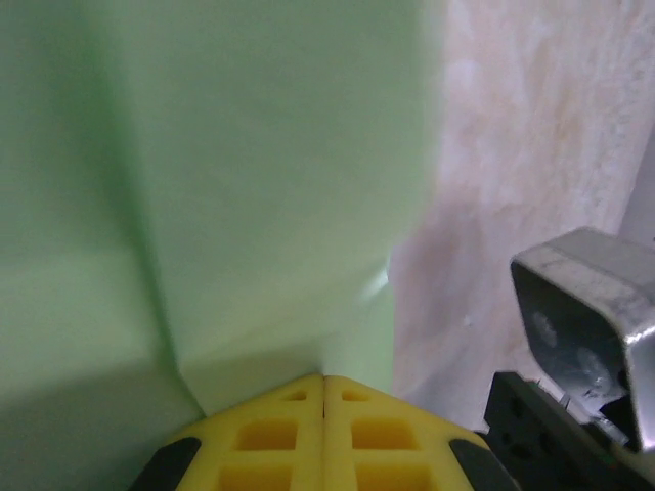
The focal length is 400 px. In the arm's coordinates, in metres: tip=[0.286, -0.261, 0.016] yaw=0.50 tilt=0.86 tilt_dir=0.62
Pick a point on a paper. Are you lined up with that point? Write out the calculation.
Paper: pixel (235, 184)
Going straight down, the gripper lands at: (316, 391)
Gap right in the image ≈ -0.019 m
Gap up in the image ≈ 0.053 m
Image right, in the arm's axes = (cos(yaw), sin(yaw)) = (cos(0.50), sin(0.50)) = (0.878, 0.479)
Image up, in the arm's axes = (-sin(yaw), cos(yaw)) = (-0.479, 0.878)
Move = gap right × image right + gap up × image up = -0.019 × (0.878, 0.479) + 0.053 × (-0.479, 0.878) = (-0.042, 0.037) m
Goal = tip + move = (0.286, -0.261) + (-0.042, 0.037) = (0.244, -0.224) m
Length of the move = √((-0.042)² + 0.037²) = 0.056 m
Lined up (within 0.02 m)? 0.056 ≥ 0.02, so no
